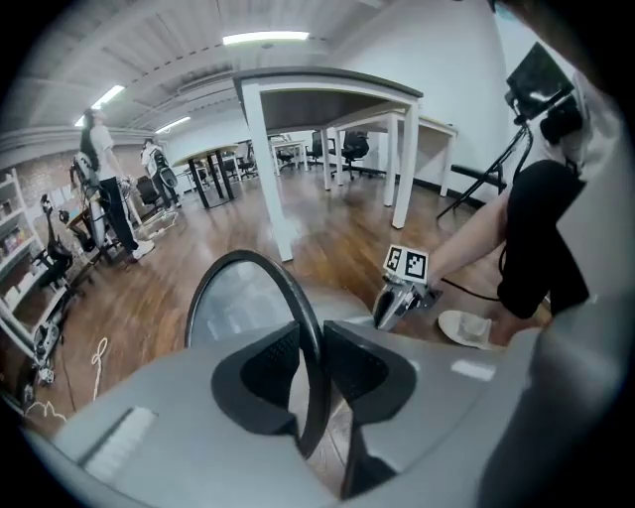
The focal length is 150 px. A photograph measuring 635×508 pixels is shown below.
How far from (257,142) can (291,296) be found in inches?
18.92

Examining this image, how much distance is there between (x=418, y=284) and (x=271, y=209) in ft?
1.62

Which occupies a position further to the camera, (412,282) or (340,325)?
(412,282)

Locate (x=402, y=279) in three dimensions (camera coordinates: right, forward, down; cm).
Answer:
(17.0, 26.9, 5.3)

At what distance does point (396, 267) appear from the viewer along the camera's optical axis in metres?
0.28

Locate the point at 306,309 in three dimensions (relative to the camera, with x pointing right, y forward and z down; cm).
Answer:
(-0.7, 10.3, 4.1)

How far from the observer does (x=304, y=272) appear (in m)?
0.55

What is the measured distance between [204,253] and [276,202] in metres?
0.65

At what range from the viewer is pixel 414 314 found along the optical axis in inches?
13.65

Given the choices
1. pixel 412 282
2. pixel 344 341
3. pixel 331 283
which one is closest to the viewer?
pixel 344 341

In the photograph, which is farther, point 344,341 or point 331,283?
point 331,283

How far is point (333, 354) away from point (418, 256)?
0.913ft

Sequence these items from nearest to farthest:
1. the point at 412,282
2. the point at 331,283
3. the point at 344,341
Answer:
the point at 344,341
the point at 412,282
the point at 331,283

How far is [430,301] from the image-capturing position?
0.29 m

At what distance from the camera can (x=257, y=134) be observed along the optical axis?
14.23 inches

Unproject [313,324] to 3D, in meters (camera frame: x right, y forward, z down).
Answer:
(-0.002, 0.099, 0.051)

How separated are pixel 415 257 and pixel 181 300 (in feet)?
2.88

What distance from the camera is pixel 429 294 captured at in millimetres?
279

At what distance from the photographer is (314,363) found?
94mm

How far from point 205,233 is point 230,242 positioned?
1.315 ft

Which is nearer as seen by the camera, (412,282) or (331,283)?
(412,282)

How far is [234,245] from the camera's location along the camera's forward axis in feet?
2.69

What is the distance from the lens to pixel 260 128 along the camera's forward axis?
1.159 ft
